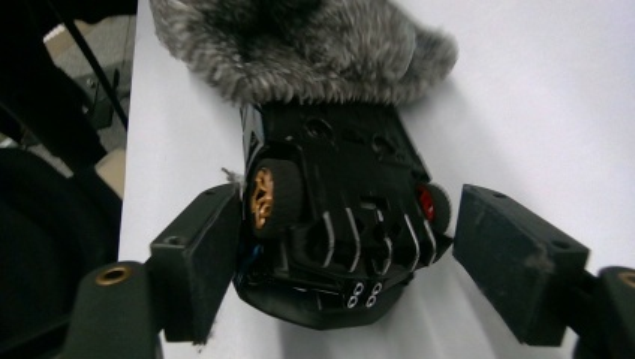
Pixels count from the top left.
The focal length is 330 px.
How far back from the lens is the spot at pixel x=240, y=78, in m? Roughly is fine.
0.10
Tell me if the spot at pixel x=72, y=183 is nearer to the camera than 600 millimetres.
yes
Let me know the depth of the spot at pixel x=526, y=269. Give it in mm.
64
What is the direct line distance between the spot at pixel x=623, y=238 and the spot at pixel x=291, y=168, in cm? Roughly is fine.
13
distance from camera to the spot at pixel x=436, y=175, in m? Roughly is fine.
0.15
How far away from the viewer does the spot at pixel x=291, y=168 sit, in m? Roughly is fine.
0.08
